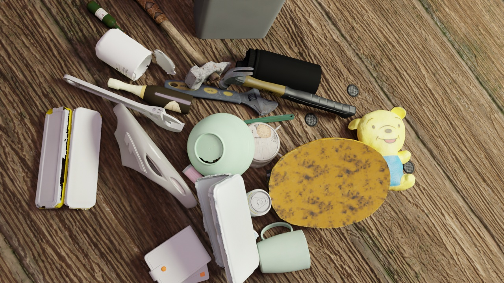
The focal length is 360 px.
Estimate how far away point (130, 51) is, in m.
0.757
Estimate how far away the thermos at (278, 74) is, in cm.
87.3
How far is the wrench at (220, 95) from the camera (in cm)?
85.9
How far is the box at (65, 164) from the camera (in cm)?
73.3
